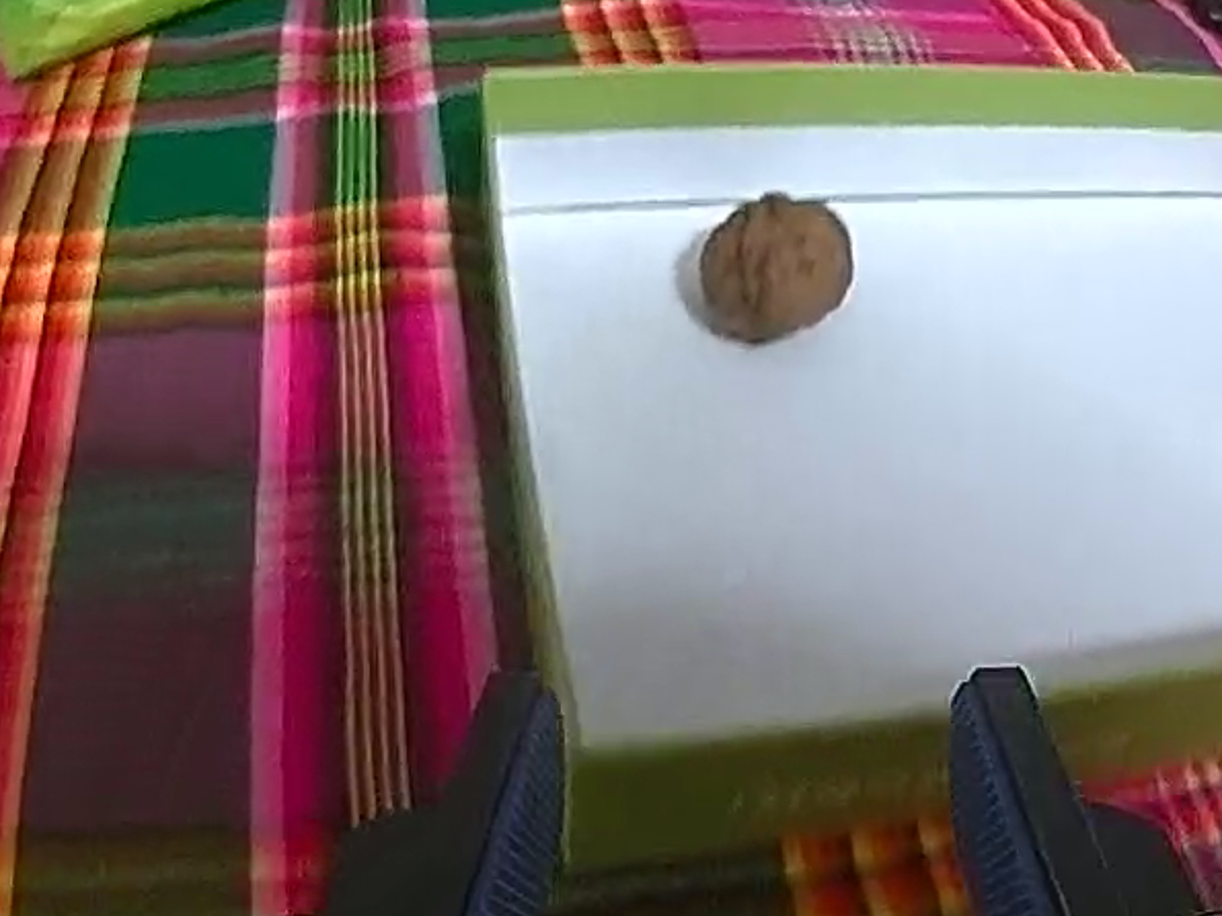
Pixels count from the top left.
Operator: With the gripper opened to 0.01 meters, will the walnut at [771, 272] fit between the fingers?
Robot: No
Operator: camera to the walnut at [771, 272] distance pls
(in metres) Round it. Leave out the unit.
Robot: 0.23
